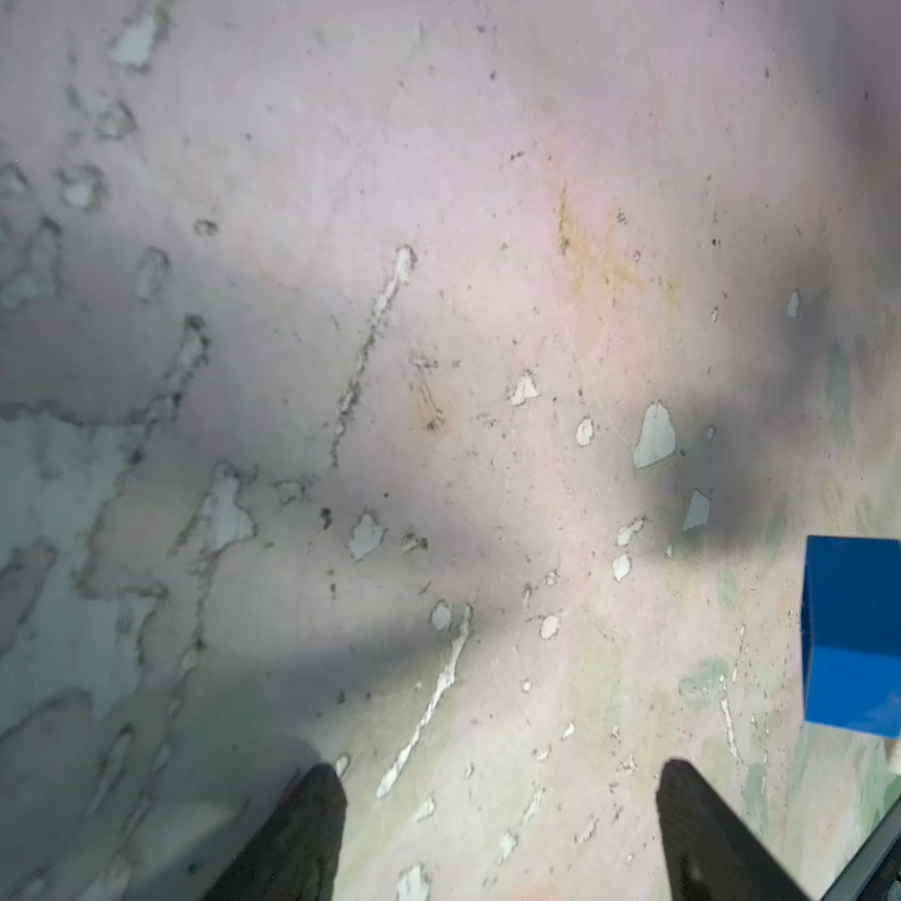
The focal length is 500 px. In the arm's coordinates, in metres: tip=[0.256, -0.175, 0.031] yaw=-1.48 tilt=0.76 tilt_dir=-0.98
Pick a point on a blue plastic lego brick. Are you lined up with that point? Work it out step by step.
Blue plastic lego brick: pixel (868, 652)
Where the gripper would land if it went straight down: (440, 720)
Offset right in the image ≈ 0.072 m
Offset up in the image ≈ 0.015 m
Image right, in the arm's axes = (cos(yaw), sin(yaw)) = (cos(-1.48), sin(-1.48)) = (0.091, -0.996)
Image up, in the arm's axes = (-sin(yaw), cos(yaw)) = (0.996, 0.091)
Move = offset right × image right + offset up × image up = 0.072 × (0.091, -0.996) + 0.015 × (0.996, 0.091) = (0.021, -0.070) m
New position = tip + move = (0.256, -0.175) + (0.021, -0.070) = (0.277, -0.245) m
Length of the move = √(0.021² + (-0.070)²) = 0.073 m
Lined up (within 0.02 m)? 0.073 ≥ 0.02, so no
